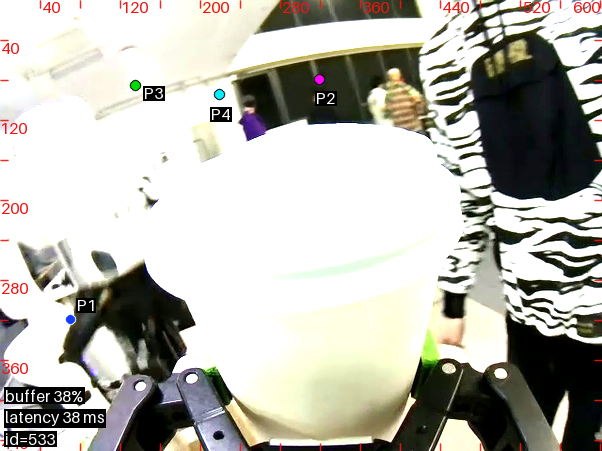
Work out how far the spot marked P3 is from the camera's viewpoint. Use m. It's roughly 4.25 m from the lens.
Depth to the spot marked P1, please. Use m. I'd say 0.71 m.
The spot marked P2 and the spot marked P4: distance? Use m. About 1.88 m, straight-line.
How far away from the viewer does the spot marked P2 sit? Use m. Looks like 5.99 m.
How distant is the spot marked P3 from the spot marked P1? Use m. ~4.64 m
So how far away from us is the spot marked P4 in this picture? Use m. I'd say 5.59 m.
